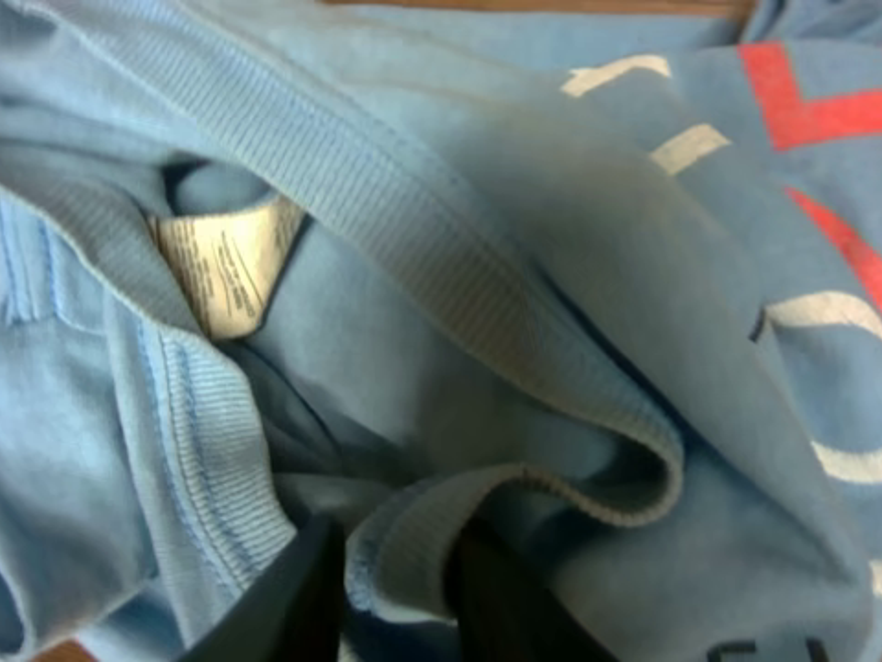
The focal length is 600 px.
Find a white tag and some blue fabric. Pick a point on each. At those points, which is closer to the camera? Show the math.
White tag: at (225, 249), depth ≈ 12.3 cm
Blue fabric: at (572, 352), depth ≈ 9.9 cm
Comparison: 9.9 < 12.3
Closer to the camera: blue fabric
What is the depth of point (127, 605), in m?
0.129
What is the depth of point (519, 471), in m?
0.094
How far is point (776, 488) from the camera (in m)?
0.088
